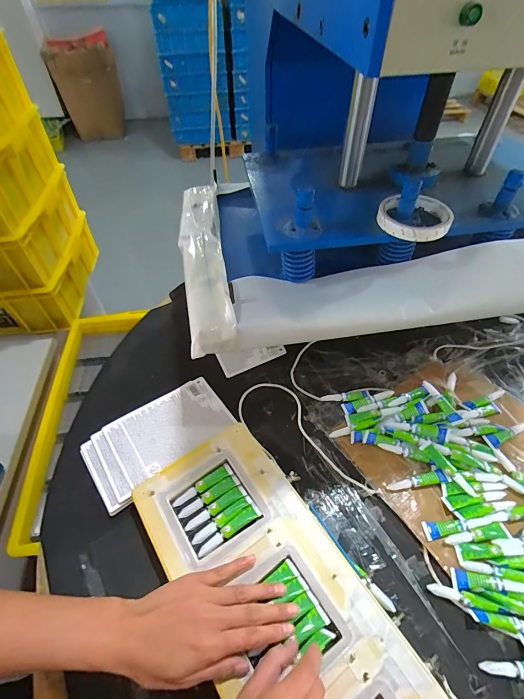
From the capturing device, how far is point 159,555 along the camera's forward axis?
1.335 ft

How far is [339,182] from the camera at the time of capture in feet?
1.690

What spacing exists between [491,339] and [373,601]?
480mm

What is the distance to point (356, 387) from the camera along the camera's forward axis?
0.560 meters

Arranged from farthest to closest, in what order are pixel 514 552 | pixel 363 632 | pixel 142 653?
pixel 514 552 > pixel 363 632 > pixel 142 653

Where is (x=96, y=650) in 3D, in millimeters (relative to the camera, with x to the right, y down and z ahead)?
(-144, 262, 299)

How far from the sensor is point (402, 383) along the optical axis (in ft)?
1.827

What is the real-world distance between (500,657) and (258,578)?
0.259 meters

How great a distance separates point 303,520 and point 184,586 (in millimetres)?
145

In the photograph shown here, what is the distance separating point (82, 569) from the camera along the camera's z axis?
41.4 centimetres

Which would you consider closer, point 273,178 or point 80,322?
point 273,178

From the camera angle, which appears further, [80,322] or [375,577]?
[80,322]

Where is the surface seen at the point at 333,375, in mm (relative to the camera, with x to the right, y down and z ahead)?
(120, 44, 578)

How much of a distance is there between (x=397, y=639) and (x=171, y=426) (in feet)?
1.196

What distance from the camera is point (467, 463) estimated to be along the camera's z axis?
1.501 feet

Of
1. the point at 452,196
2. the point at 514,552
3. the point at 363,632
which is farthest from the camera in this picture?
the point at 452,196

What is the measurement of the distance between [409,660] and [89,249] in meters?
1.138

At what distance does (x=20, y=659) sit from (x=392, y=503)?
1.333ft

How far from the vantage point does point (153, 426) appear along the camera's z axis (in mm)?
516

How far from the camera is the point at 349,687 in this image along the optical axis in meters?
0.320

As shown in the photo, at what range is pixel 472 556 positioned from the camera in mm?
403

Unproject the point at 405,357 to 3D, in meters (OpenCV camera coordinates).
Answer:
(0.249, 0.014, 0.597)

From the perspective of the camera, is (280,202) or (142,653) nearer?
(142,653)
